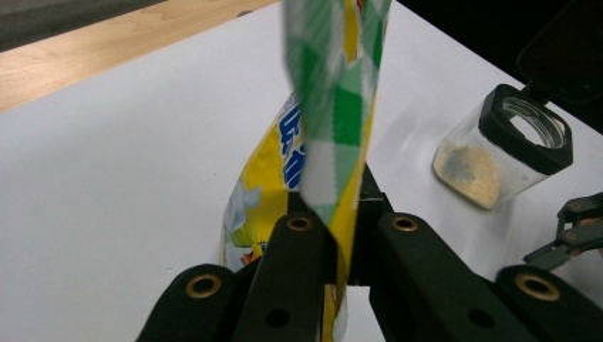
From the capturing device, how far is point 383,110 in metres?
0.34

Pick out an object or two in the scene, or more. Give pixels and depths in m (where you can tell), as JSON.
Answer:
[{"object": "pouch", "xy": [334, 107]}, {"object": "jar", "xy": [498, 146], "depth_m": 0.247}]

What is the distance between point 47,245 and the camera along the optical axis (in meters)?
0.18

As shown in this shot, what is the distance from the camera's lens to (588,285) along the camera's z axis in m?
0.28

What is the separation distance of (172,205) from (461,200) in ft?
0.85

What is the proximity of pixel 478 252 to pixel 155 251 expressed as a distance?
260 mm

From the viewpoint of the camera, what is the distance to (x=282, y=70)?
325 millimetres

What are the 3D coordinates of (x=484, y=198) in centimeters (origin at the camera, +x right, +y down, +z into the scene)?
(17.3, 2.7, 28.7)

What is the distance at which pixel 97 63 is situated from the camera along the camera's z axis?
0.939 feet

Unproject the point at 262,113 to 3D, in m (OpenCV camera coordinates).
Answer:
(-0.035, -0.052, 0.285)

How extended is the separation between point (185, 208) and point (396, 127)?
0.23 metres

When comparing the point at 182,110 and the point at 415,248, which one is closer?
the point at 415,248

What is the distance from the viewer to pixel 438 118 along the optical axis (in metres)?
0.36

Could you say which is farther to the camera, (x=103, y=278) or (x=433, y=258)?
(x=103, y=278)

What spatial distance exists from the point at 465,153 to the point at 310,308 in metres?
0.27

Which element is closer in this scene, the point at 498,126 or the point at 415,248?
the point at 415,248

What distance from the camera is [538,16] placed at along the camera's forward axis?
705mm

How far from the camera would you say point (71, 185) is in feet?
0.66
